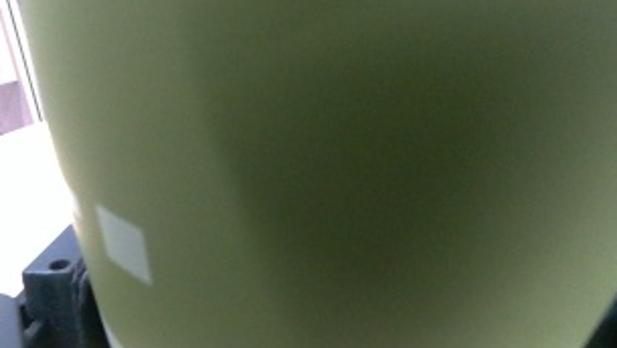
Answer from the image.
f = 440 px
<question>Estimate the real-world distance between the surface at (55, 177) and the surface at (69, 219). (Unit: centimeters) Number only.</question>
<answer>7.1</answer>
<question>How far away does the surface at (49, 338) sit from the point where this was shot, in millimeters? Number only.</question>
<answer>67</answer>
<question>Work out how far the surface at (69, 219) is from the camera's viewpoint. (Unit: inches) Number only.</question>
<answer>12.3</answer>
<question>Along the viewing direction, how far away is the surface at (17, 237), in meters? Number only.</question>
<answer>0.290</answer>
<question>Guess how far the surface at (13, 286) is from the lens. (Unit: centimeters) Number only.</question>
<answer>25.2</answer>
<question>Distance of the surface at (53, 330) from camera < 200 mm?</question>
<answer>Yes.</answer>
